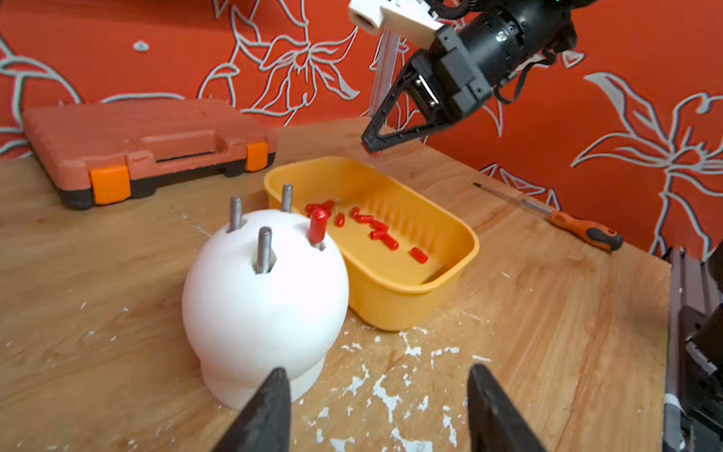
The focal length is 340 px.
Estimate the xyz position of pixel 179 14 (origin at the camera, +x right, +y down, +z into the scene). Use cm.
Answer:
(-29.0, -31.8, 53.1)

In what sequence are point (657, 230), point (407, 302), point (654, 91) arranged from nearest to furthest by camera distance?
point (407, 302)
point (654, 91)
point (657, 230)

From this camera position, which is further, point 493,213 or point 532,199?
point 532,199

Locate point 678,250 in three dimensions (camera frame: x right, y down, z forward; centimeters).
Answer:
(58.4, 4.0, 61.8)

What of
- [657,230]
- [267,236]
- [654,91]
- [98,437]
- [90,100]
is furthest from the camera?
[657,230]

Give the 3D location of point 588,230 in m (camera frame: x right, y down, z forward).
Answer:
(0.376, 0.005, 0.560)

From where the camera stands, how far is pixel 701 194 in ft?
1.90

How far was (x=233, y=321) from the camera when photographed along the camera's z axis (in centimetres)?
21.2

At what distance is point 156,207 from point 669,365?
60.8 cm

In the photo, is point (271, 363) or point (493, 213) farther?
point (493, 213)

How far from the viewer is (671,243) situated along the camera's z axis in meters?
0.63

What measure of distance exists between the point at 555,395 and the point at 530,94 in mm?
598

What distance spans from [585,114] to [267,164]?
619 millimetres

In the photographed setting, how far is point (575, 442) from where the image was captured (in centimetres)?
28.9

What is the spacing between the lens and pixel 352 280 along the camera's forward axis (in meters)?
0.33

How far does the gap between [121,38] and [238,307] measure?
50.2 centimetres

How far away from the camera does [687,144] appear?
56.9 cm

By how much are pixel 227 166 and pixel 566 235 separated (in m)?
0.55

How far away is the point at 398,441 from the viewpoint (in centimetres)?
26.6

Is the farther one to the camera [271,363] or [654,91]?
[654,91]

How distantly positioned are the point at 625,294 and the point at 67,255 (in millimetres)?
655

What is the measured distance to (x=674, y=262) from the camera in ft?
1.91

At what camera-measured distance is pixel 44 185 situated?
425mm
